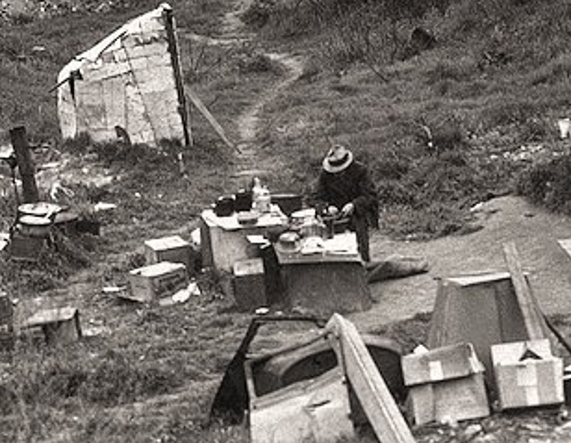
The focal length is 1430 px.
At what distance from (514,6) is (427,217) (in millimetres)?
8697

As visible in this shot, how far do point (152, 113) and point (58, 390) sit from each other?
7485 mm

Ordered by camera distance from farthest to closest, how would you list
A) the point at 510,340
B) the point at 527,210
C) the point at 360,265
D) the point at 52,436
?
the point at 527,210 > the point at 360,265 > the point at 510,340 > the point at 52,436

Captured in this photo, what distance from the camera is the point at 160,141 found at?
54.2ft

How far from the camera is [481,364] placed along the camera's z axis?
8.91m

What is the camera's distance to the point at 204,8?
2631 cm

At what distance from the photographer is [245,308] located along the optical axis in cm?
1133

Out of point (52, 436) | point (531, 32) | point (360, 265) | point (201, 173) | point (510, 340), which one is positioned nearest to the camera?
point (52, 436)

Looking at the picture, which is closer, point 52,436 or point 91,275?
point 52,436

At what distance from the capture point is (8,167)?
1608 centimetres

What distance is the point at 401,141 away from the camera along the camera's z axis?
626 inches

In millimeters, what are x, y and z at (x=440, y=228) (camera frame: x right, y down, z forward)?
(1440, 73, 13290)

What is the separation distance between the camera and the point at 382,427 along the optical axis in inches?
322

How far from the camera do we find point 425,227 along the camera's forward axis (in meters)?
13.4

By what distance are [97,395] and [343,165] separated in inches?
185

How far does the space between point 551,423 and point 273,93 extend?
12.1 m

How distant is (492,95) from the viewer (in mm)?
17801

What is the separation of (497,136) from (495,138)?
7cm

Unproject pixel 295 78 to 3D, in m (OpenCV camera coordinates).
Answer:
(0.14, -2.07, 20.72)

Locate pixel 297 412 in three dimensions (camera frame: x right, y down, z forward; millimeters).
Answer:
(75, 1079, 8257)

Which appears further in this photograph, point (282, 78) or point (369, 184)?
point (282, 78)

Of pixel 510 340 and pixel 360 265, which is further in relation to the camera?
pixel 360 265

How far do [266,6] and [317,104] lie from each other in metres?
7.00
